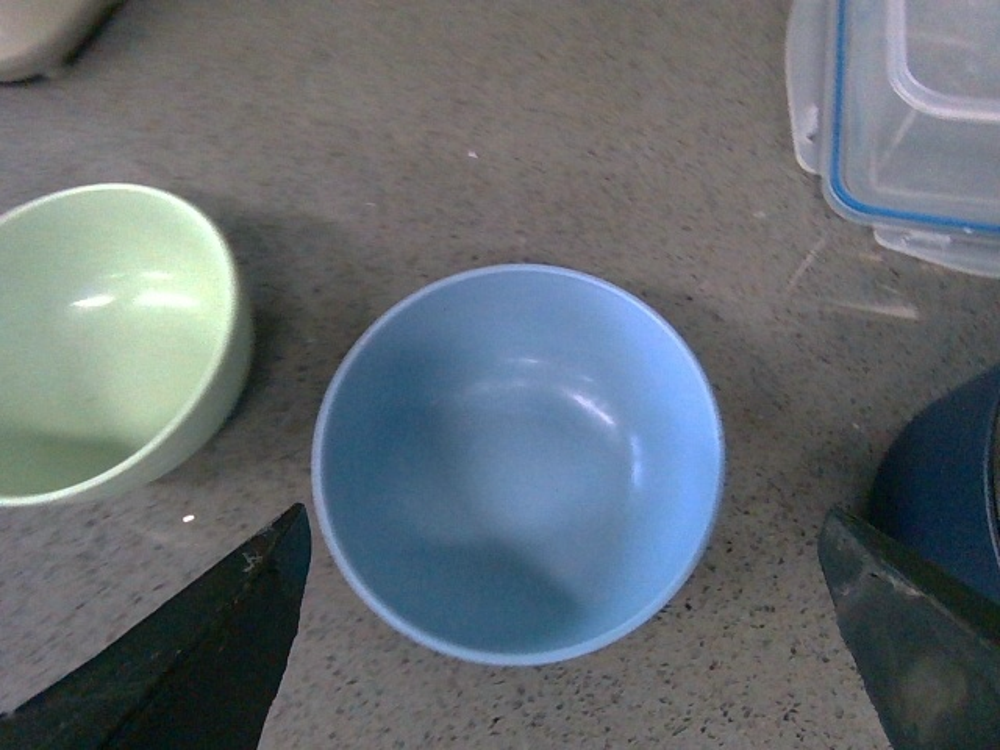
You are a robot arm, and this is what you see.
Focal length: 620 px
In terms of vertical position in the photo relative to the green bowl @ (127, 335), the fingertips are further down.
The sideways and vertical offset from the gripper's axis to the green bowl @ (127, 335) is 18 centimeters to the left and 6 centimeters down.
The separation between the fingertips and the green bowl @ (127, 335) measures 27 centimeters.
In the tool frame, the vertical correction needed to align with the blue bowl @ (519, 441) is 8 centimeters down.
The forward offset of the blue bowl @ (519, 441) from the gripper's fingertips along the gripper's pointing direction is 14 centimeters.
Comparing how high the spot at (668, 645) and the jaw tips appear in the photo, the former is lower.
